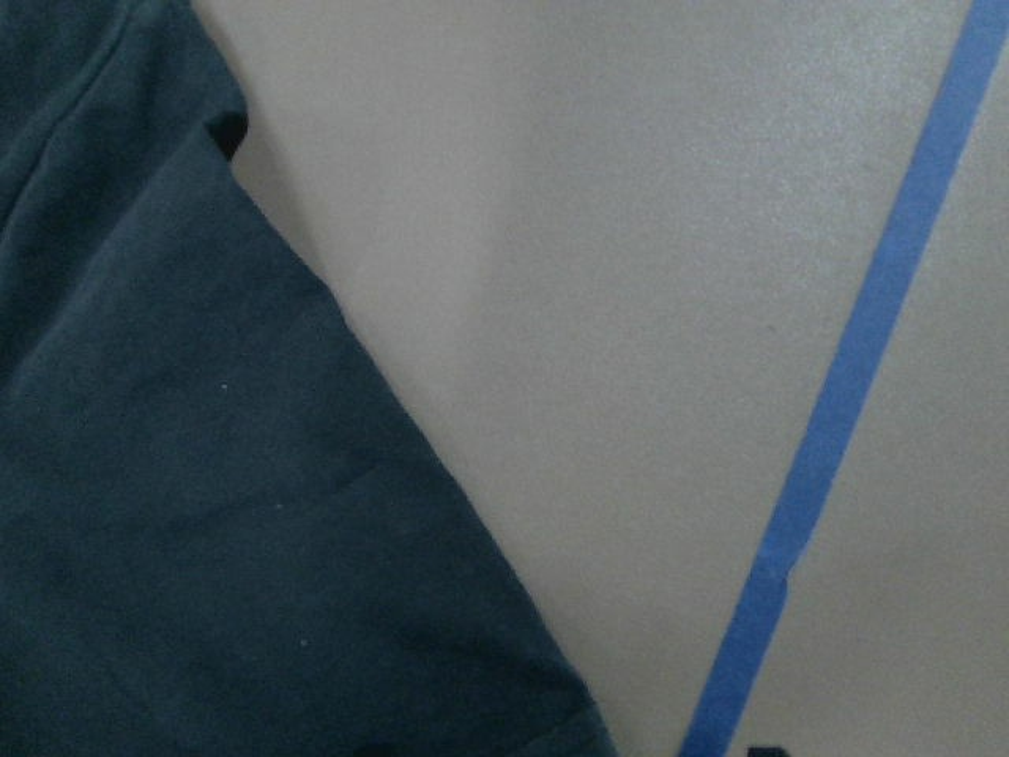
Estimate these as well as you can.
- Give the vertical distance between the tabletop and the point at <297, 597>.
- 0.00 metres
